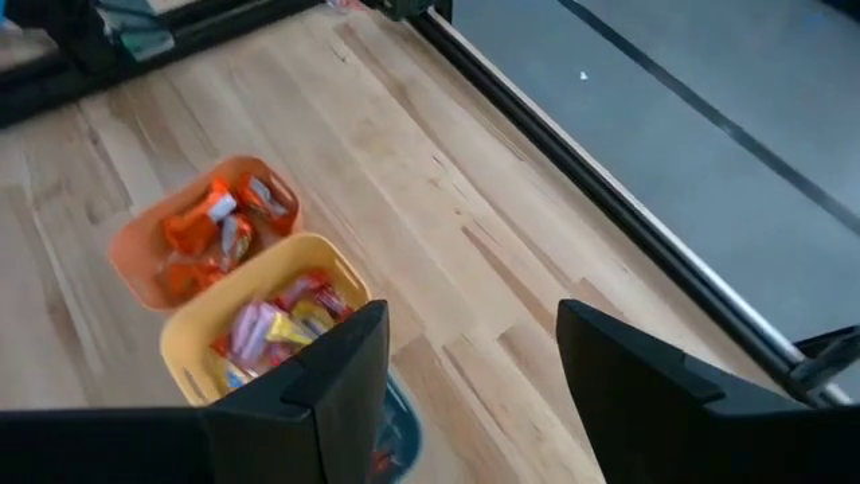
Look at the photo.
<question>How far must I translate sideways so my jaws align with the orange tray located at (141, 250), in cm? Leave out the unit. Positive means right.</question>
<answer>-28.7</answer>
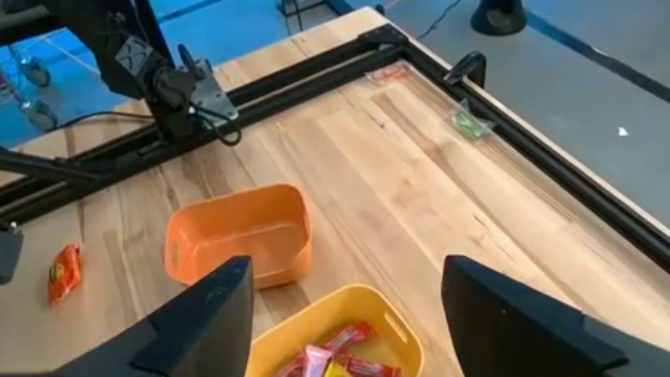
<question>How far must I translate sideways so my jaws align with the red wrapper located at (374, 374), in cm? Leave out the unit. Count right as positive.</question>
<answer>+4.8</answer>
